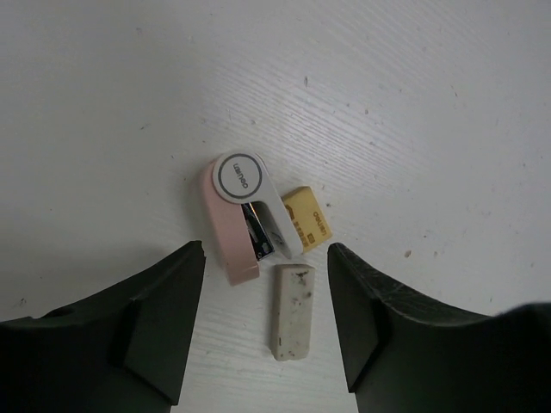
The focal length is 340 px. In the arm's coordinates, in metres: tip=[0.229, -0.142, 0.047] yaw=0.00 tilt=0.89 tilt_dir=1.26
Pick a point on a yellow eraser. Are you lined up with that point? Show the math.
Yellow eraser: at (301, 204)
Spot straight below the gripper: (254, 243)
Gap right in the image ≈ 0.030 m
Gap up in the image ≈ 0.018 m
Image right, in the arm's axes = (cos(yaw), sin(yaw)) = (cos(0.00), sin(0.00)) = (1.000, 0.000)
Image up, in the arm's axes = (-sin(yaw), cos(yaw)) = (0.000, 1.000)
Move = gap right × image right + gap up × image up = 0.030 × (1.000, 0.000) + 0.018 × (0.000, 1.000) = (0.030, 0.018) m
Goal = tip + move = (0.229, -0.142) + (0.030, 0.018) = (0.259, -0.124) m
Length of the move = √(0.030² + 0.018²) = 0.035 m
Lined up (within 0.02 m)? 0.035 ≥ 0.02, so no
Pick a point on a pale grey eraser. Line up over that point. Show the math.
Pale grey eraser: at (294, 290)
Spot straight below the gripper: (254, 243)
Gap right in the image ≈ 0.027 m
Gap up in the image ≈ -0.031 m
Image right, in the arm's axes = (cos(yaw), sin(yaw)) = (cos(0.00), sin(0.00)) = (1.000, 0.000)
Image up, in the arm's axes = (-sin(yaw), cos(yaw)) = (0.000, 1.000)
Move = gap right × image right + gap up × image up = 0.027 × (1.000, 0.000) + (-0.031) × (0.000, 1.000) = (0.027, -0.031) m
Goal = tip + move = (0.229, -0.142) + (0.027, -0.031) = (0.256, -0.173) m
Length of the move = √(0.027² + (-0.031)²) = 0.041 m
Lined up before the move (within 0.02 m)? 0.041 ≥ 0.02, so no
